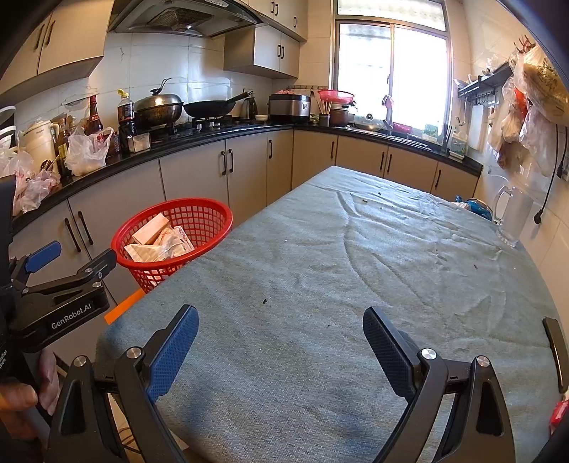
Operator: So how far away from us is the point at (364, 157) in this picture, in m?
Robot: 1.374 m from the camera.
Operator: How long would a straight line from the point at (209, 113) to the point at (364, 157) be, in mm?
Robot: roughly 1069 mm
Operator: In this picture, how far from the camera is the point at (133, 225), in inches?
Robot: It's roughly 13.2 in from the lens.
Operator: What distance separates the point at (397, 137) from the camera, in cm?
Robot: The point at (397, 137) sits about 144.3 cm away.
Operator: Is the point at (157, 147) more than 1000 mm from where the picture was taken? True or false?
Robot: false
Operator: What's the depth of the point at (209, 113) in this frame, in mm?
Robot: About 1064 mm.
